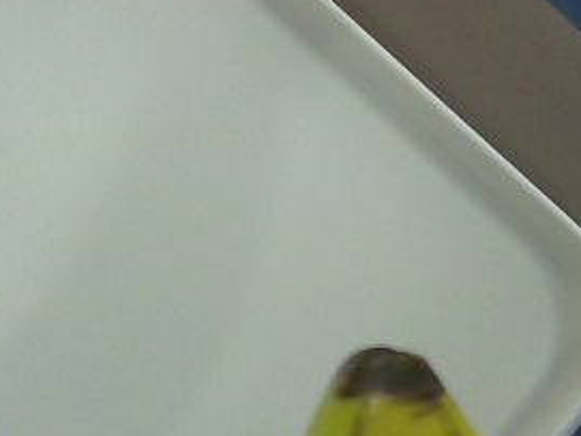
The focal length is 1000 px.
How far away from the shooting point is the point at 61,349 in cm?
29.4

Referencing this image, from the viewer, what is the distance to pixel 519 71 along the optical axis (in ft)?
0.993

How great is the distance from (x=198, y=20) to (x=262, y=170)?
4.9 centimetres

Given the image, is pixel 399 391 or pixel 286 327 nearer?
pixel 399 391

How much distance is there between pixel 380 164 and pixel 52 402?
0.387 ft

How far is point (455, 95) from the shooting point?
301 mm

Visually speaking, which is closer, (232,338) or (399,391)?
(399,391)

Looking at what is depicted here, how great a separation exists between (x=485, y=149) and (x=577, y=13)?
0.054 meters

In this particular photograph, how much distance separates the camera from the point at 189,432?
0.967 ft

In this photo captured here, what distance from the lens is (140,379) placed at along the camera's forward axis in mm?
295

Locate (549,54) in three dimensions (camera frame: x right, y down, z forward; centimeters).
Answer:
(8.0, -5.0, 30.3)

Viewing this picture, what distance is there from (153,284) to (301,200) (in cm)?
5.0

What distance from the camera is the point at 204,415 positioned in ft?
0.968

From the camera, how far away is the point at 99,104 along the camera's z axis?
0.971ft

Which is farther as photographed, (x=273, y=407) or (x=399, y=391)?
(x=273, y=407)

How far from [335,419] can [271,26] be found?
0.547 feet

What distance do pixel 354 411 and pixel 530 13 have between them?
0.610 ft

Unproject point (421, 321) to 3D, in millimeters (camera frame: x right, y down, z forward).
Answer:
(39, 30, 298)

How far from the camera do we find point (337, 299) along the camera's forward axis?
0.975 feet

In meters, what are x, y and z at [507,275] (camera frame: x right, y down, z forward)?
(0.065, 0.017, 0.299)

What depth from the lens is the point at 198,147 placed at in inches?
11.69
